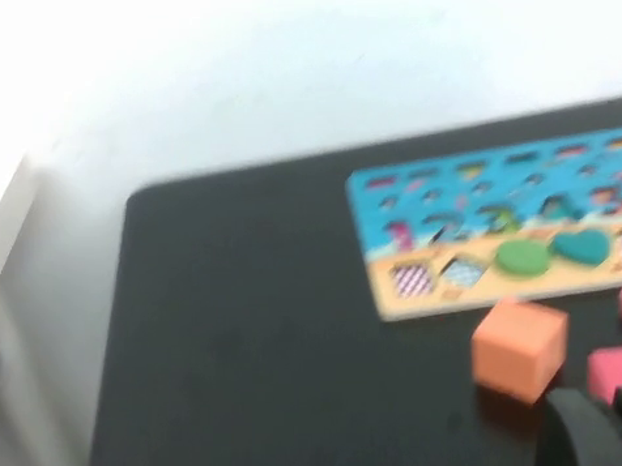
am i right that the spot at column 541, row 269 is further from camera than the orange cube @ column 519, row 346
Write 1 for yes and 0 for no.

1

Work out how far the orange cube @ column 519, row 346 is from the spot at column 387, row 397. A rough figure will do.

8cm

Need depth of the spot at column 387, row 397 from the camera. A rough figure will do.

43cm

How far is the spot at column 28, row 307 from me, looking through this camera? A rough figure will do.

76cm

I want to know how far the spot at column 395, row 46 is from the camera. A rough figure will do.

67cm

In terms of distance from the camera, does the spot at column 390, row 264 exceed the spot at column 405, row 16? Write 1 for yes and 0 for no.

0

From the camera's point of view, is the spot at column 365, row 257 more than 30cm away? Write 1 for yes and 0 for no.

1

